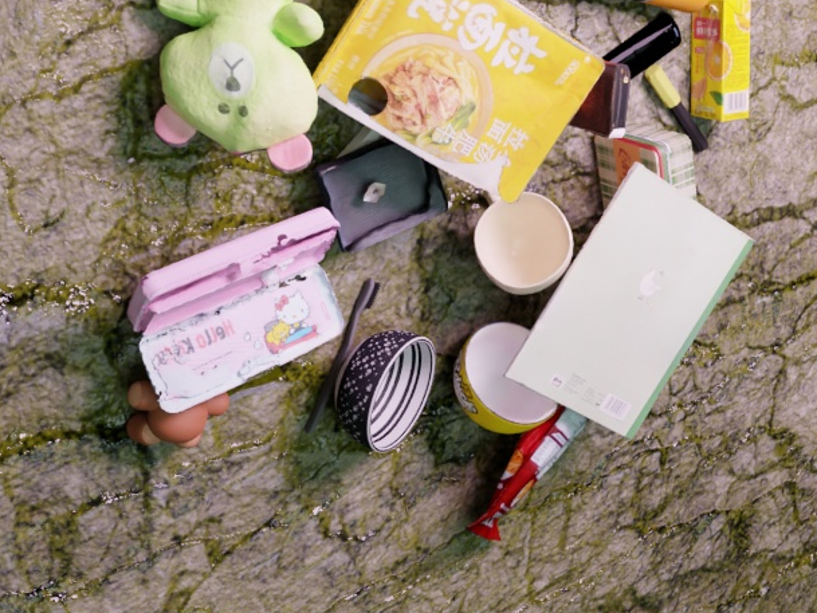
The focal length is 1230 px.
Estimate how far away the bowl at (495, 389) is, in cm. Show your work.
Edges: (483, 326), (524, 433)
Actual size ≈ 11.9 cm
Apparent size = √((524 - 483)² + (433 - 326)²) = 115 px
Distance from the camera = focal length · actual size / apparent size = 1230 · 11.9 / 115 = 127.3 cm
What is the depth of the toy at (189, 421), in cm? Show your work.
Edges: (126, 392), (227, 410)
Actual size ≈ 9.3 cm
Apparent size = √((227 - 126)² + (410 - 392)²) = 103 px
Distance from the camera = focal length · actual size / apparent size = 1230 · 9.3 / 103 = 111.1 cm
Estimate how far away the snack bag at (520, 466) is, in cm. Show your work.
Edges: (569, 409), (474, 534)
Actual size ≈ 16.9 cm
Apparent size = √((569 - 474)² + (534 - 409)²) = 157 px
Distance from the camera = focal length · actual size / apparent size = 1230 · 16.9 / 157 = 132.4 cm
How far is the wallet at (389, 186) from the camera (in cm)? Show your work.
Edges: (331, 213), (434, 166)
Actual size ≈ 10.7 cm
Apparent size = √((434 - 331)² + (213 - 166)²) = 113 px
Distance from the camera = focal length · actual size / apparent size = 1230 · 10.7 / 113 = 116.5 cm
